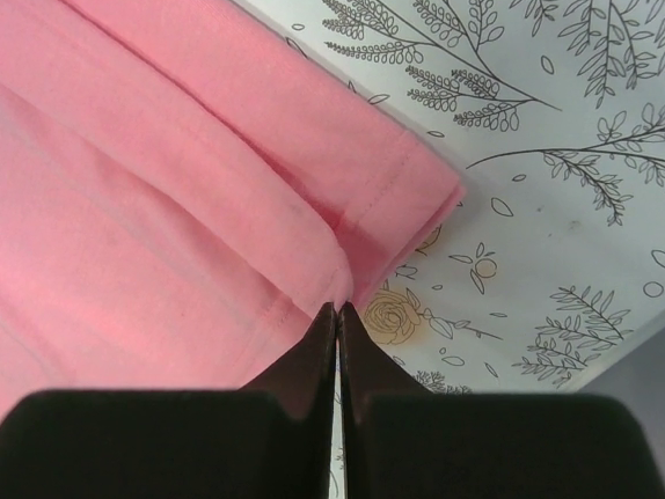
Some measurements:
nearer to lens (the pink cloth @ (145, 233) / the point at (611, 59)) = the point at (611, 59)
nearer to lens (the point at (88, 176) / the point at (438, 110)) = the point at (438, 110)
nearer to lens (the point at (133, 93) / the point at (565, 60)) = the point at (565, 60)
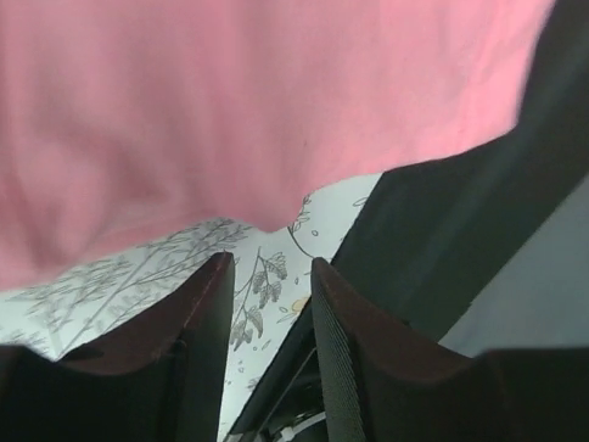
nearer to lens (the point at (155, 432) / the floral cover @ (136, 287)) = the point at (155, 432)
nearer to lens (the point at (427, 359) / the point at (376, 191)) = the point at (427, 359)
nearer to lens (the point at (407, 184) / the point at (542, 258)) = the point at (407, 184)
